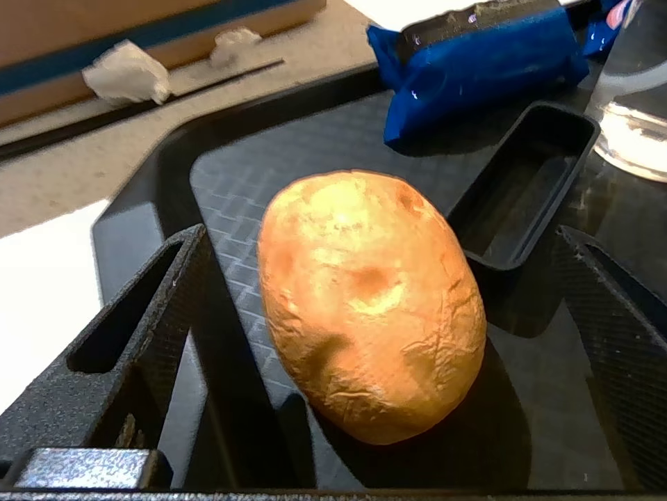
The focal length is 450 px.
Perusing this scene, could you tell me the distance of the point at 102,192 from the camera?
0.733 feet

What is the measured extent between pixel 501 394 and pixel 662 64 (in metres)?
0.154

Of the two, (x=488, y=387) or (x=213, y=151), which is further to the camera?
(x=213, y=151)

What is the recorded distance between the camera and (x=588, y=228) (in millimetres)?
182

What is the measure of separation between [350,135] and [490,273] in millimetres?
113

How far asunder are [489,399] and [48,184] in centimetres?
22.7

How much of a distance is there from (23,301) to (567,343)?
0.212m

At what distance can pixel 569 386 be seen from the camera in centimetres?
14.4

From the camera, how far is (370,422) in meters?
0.107

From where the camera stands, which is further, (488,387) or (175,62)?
(175,62)

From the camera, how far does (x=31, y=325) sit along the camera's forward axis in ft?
0.594

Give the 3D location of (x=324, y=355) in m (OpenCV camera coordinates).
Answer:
(-0.002, 0.025, 0.109)

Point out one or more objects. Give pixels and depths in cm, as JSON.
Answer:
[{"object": "blue packet", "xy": [475, 65], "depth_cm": 20.5}, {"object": "black patterned tray", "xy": [246, 175], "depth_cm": 21.7}, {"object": "small black rectangular tub", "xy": [523, 181], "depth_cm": 19.3}]

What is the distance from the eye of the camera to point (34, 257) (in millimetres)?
202

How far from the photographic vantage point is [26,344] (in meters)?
0.176

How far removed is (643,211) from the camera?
18.5 centimetres

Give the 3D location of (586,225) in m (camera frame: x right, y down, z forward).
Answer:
(0.104, -0.010, 0.183)

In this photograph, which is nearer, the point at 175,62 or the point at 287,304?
the point at 287,304
